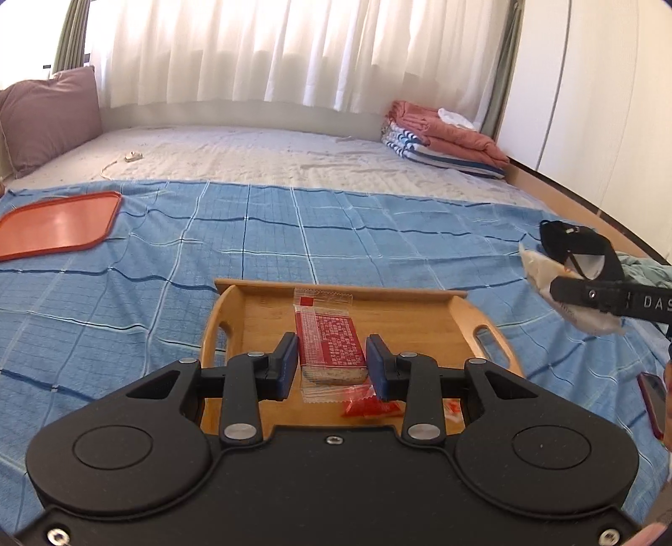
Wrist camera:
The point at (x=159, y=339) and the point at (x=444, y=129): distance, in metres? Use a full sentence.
Taking depth into account, the point at (x=159, y=339) and the point at (x=444, y=129) are 1.307 metres apart.
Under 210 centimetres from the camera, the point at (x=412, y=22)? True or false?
true
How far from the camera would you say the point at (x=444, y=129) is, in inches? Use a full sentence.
The point at (x=444, y=129) appears at a camera distance of 47.7 inches.
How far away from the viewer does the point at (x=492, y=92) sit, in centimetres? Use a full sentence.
The point at (x=492, y=92) sits 149.3 centimetres from the camera.
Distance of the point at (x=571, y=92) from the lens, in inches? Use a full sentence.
From where the picture was taken, the point at (x=571, y=92) is about 35.9 inches away.
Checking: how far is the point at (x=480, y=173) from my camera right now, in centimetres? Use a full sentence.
From the lens, the point at (x=480, y=173) is about 135.3 centimetres away.
